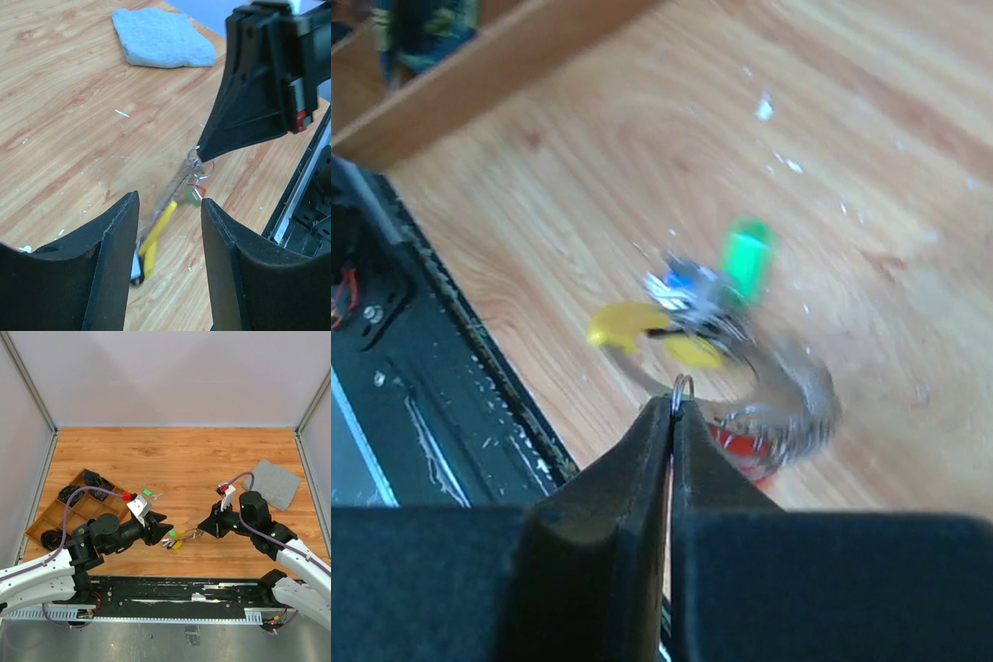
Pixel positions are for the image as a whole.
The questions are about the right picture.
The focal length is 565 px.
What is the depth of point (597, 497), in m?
0.08
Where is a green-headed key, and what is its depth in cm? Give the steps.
Position in the image: (746, 258)
Edge pixels: (739, 297), (754, 220)
Apparent size = √((754 − 739)² + (297 − 220)²) = 78 px
True size ≈ 4.4 cm
Depth = focal length × true size ÷ apparent size = 565 × 4.4 ÷ 78 = 31.9 cm
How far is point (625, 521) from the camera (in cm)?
7.2
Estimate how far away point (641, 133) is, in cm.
35.3
